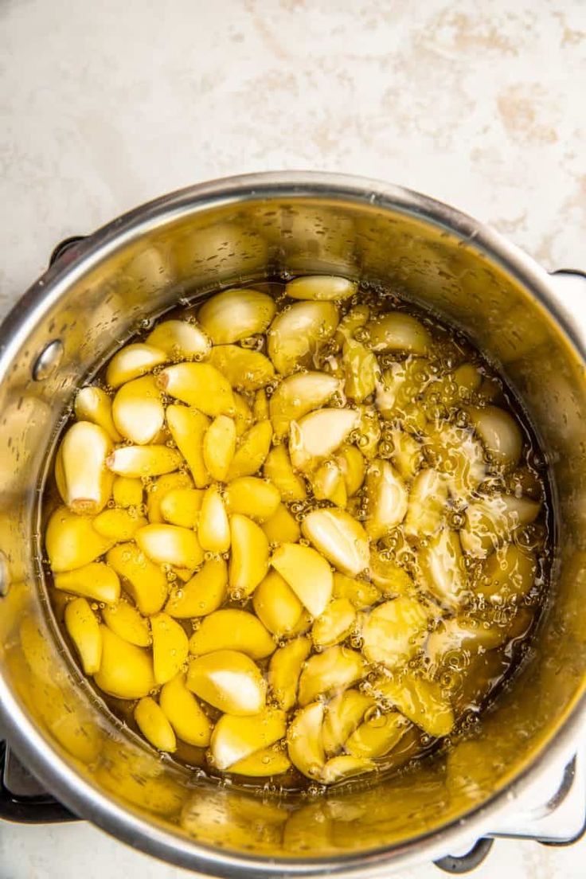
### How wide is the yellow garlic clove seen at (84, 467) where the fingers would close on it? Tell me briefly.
1.8 centimeters

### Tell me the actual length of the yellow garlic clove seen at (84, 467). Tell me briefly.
3.2 centimeters end to end.

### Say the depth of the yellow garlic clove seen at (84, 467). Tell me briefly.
41.0 centimeters or so.

